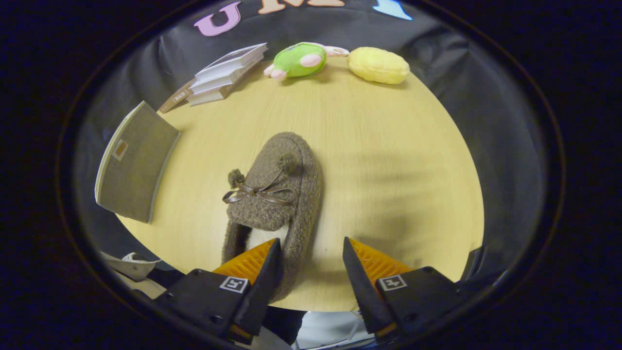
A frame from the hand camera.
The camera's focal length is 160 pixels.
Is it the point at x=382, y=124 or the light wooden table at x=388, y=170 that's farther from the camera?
The point at x=382, y=124.

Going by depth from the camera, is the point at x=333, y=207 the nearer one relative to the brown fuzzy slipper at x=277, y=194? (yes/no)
No.

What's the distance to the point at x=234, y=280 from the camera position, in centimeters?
Approximately 6.9 cm.

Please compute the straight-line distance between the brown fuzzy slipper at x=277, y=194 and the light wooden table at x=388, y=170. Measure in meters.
Approximately 0.162 m.

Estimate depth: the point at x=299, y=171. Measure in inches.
Approximately 6.9 in.

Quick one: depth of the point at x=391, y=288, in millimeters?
Approximately 59 mm.

